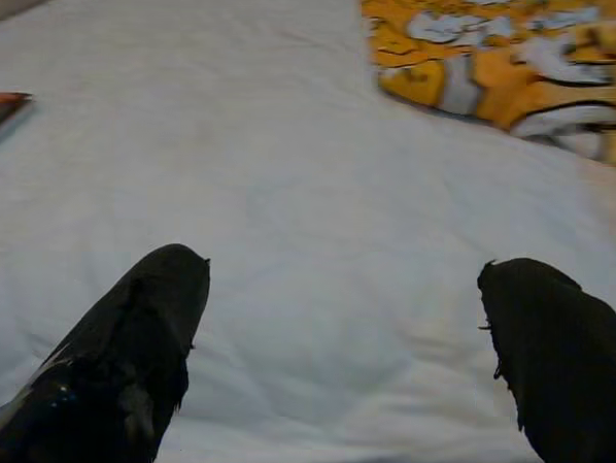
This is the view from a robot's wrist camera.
Question: What is the distance between the camera and the surface at x=278, y=262?
Answer: 0.341 m

Question: What is the distance between the camera and the surface at x=400, y=173?
Answer: 0.424 m

Question: Along the viewing direction, how far away is the surface at x=31, y=6?
Answer: 0.900 m

